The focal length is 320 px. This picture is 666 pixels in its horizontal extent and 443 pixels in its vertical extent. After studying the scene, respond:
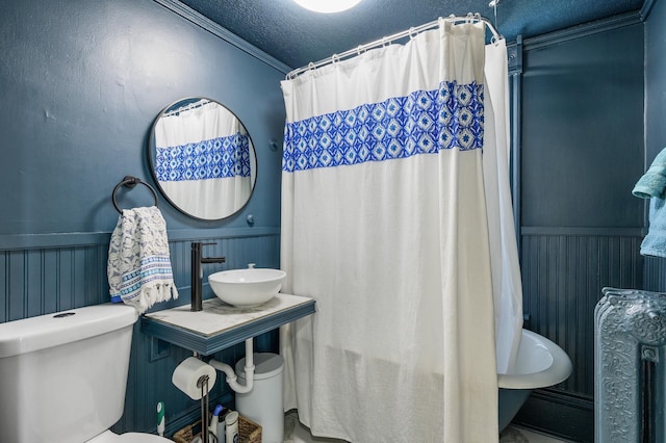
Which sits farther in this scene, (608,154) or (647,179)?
(608,154)

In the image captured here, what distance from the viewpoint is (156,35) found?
1.64 meters

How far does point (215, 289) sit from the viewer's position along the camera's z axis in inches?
63.5

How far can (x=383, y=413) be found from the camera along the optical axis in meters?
1.74

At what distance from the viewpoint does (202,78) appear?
6.13ft

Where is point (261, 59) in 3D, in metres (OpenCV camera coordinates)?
(-0.49, -1.12, 2.24)

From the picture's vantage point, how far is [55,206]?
1.30m

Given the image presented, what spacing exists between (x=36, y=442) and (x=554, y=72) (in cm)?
312

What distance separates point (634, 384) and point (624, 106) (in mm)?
1639

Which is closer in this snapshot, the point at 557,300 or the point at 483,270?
the point at 483,270

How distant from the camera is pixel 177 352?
1.71m

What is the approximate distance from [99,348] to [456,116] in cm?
178

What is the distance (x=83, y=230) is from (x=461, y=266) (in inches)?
65.5

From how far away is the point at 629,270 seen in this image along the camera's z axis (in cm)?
189

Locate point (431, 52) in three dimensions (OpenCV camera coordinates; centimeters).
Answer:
(49, -84, 160)

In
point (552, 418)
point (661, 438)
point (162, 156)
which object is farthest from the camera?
point (552, 418)

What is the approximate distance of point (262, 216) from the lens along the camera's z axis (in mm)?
2273

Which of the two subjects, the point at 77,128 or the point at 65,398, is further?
the point at 77,128

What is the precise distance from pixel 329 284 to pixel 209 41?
63.6 inches

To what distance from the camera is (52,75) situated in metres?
1.29

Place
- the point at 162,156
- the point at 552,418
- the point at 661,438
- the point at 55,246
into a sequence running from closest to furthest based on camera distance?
the point at 661,438 < the point at 55,246 < the point at 162,156 < the point at 552,418

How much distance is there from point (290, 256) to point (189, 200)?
72 cm

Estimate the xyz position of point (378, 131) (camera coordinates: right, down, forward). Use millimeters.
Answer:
(247, -492, 1766)
